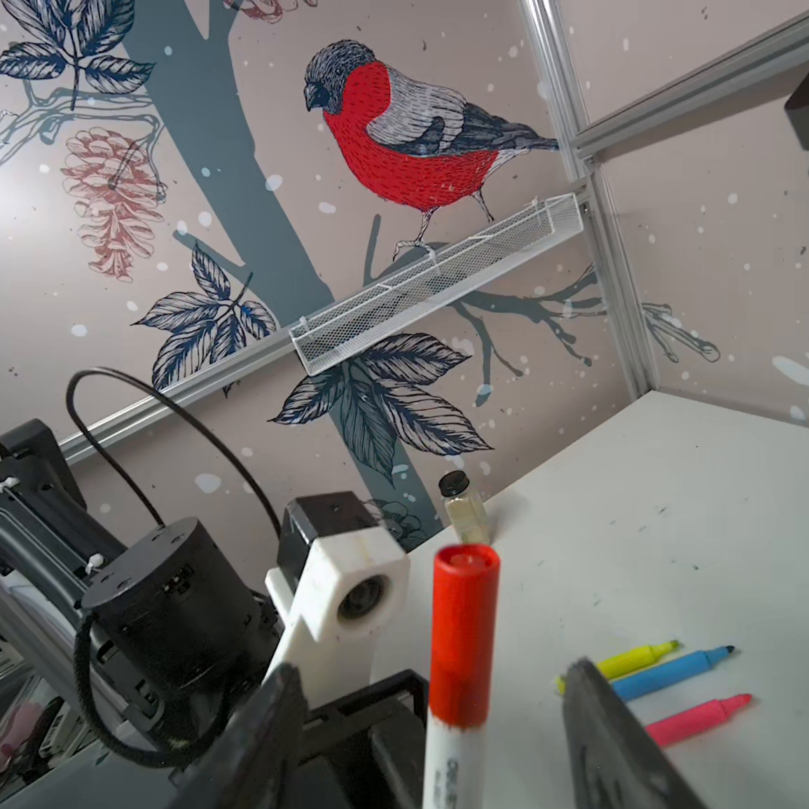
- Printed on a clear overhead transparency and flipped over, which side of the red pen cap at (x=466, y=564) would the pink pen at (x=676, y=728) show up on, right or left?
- Left.
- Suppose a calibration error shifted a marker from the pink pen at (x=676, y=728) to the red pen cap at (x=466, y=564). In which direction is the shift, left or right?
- Left.
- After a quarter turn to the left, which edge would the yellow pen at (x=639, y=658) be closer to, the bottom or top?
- Top.
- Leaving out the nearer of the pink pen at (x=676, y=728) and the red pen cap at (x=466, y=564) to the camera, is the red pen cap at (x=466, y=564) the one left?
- No.
